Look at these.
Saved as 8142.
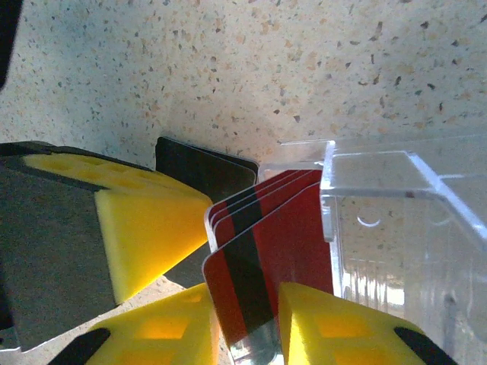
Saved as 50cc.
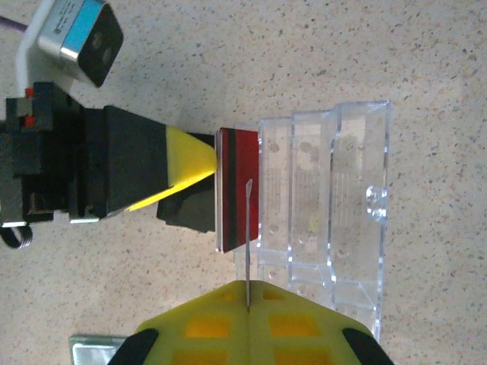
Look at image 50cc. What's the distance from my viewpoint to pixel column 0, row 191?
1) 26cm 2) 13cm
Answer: 2) 13cm
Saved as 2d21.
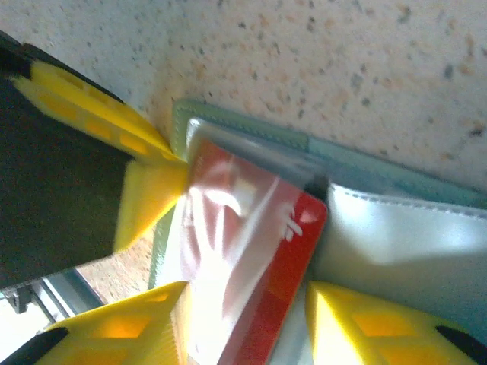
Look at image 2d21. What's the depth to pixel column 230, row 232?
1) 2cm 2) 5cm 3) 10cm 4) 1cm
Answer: 3) 10cm
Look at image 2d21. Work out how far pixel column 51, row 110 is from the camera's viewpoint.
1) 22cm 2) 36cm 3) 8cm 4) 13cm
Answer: 3) 8cm
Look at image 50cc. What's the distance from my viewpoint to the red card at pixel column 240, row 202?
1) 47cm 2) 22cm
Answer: 2) 22cm
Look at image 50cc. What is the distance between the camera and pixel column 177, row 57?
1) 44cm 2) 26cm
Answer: 2) 26cm
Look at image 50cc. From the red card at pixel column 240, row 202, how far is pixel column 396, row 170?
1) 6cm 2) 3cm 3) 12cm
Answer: 3) 12cm
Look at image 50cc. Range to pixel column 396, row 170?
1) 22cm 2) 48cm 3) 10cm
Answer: 1) 22cm
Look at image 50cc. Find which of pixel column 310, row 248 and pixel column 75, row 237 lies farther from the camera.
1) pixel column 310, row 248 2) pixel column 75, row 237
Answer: 2) pixel column 75, row 237
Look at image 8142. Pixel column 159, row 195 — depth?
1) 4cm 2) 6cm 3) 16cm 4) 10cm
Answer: 4) 10cm
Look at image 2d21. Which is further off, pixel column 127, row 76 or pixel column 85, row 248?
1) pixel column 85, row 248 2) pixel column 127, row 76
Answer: 2) pixel column 127, row 76
